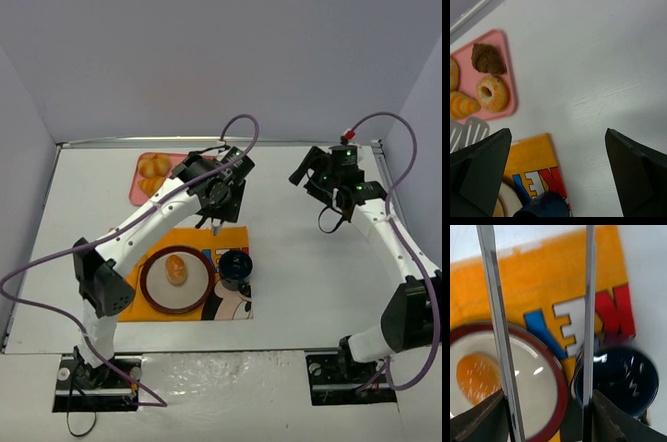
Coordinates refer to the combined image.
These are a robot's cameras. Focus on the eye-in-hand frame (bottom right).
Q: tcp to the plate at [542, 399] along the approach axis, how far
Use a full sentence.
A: Moving straight along its axis, the tool tip reaches the level of the plate at [542, 399] after 11.1 centimeters.
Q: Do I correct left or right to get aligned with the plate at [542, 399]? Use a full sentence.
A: Relative to the gripper, the plate at [542, 399] is on the left.
